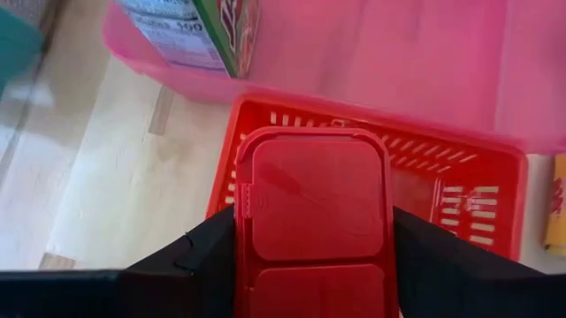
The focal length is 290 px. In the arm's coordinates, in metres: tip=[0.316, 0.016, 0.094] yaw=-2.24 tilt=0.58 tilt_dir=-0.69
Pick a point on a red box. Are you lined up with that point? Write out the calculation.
Red box: at (314, 202)
Spot straight below the gripper: (311, 211)
Error right in the image ≈ -0.003 m
Error up in the image ≈ 0.000 m
Image right, in the arm's axes = (cos(yaw), sin(yaw)) = (cos(-2.24), sin(-2.24)) = (-0.620, -0.784)
Image up, in the arm's axes = (-sin(yaw), cos(yaw)) = (0.784, -0.620)
Move = error right × image right + error up × image up = -0.003 × (-0.620, -0.784) + 0.000 × (0.784, -0.620) = (0.002, 0.002) m
Target = tip + move = (0.316, 0.016) + (0.002, 0.002) = (0.318, 0.018) m
Distance to move = √(0.002² + 0.002²) = 0.003 m
Lined up (within 0.02 m)? 0.003 < 0.02, so yes
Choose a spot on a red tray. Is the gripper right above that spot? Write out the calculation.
Red tray: at (460, 190)
Spot straight below the gripper: (311, 211)
Error right in the image ≈ 0.094 m
Error up in the image ≈ 0.015 m
Image right, in the arm's axes = (cos(yaw), sin(yaw)) = (cos(-2.24), sin(-2.24)) = (-0.620, -0.784)
Image up, in the arm's axes = (-sin(yaw), cos(yaw)) = (0.784, -0.620)
Move = error right × image right + error up × image up = 0.094 × (-0.620, -0.784) + 0.015 × (0.784, -0.620) = (-0.047, -0.083) m
Target = tip + move = (0.316, 0.016) + (-0.047, -0.083) = (0.269, -0.067) m
Distance to move = √((-0.047)² + (-0.083)²) = 0.095 m
Lined up (within 0.02 m)? 0.095 ≥ 0.02, so no
